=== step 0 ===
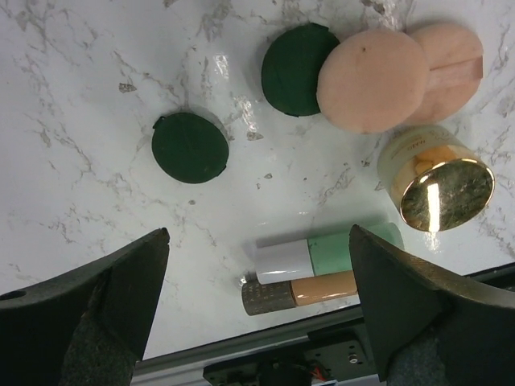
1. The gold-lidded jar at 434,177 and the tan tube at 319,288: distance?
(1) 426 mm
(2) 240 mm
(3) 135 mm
3
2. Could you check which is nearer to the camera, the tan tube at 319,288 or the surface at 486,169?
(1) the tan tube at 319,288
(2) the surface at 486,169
2
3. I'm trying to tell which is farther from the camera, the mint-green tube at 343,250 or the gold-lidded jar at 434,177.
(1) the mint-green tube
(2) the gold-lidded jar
1
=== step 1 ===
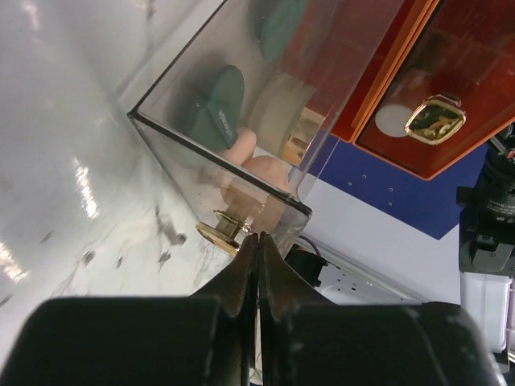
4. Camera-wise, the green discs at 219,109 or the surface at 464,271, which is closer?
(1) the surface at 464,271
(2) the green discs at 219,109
2
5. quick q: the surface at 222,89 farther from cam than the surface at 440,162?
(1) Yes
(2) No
2
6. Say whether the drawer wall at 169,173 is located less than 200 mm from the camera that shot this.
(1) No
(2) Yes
2
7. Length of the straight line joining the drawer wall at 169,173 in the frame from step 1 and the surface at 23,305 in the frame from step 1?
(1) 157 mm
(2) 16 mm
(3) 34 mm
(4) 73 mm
4
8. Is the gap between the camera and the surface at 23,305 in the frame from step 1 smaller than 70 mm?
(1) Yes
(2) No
2
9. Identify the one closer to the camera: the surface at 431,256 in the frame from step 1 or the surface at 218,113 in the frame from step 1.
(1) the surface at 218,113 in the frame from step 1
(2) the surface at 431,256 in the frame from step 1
1
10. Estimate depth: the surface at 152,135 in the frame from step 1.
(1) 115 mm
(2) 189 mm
1
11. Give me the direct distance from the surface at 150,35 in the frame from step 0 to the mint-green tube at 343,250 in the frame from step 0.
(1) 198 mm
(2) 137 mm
1
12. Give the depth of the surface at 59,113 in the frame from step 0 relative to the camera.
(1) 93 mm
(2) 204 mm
2
